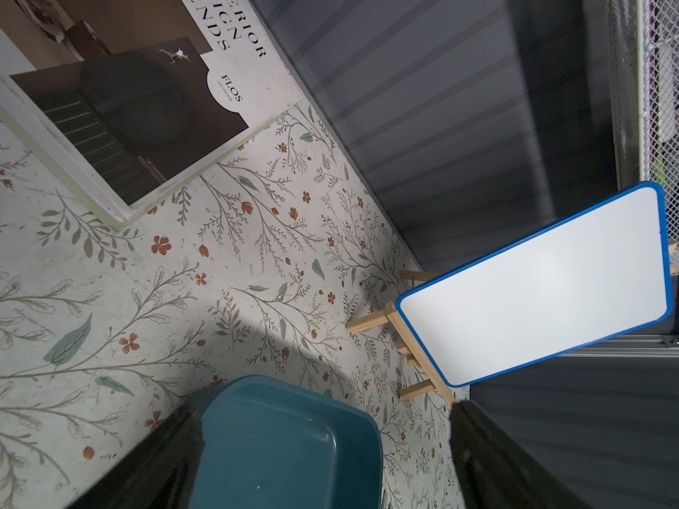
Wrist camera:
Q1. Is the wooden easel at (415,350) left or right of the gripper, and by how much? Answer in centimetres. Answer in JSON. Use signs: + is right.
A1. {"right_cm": 13.0}

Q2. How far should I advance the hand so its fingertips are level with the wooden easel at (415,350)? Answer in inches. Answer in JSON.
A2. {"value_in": 9.3}

